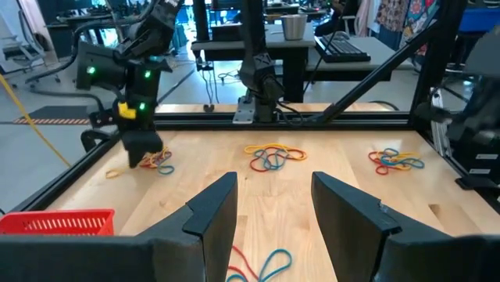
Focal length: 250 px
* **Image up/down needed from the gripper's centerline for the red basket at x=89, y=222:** Down.
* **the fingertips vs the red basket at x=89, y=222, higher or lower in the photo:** Higher.
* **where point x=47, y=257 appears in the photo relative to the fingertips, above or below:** Below.
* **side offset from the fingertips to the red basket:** 23.2 centimeters to the left.
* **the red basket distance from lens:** 34.1 centimeters.
